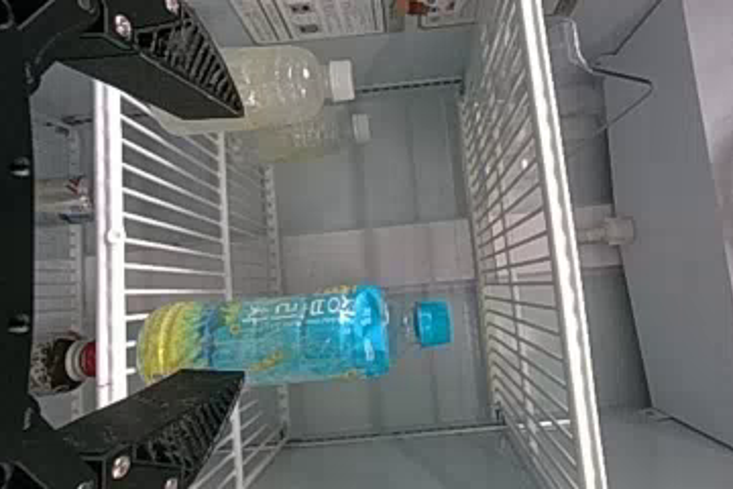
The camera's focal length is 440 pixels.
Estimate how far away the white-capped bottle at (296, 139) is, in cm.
48.0
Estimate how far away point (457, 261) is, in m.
0.605
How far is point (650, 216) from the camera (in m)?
0.518
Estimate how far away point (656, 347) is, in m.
0.537
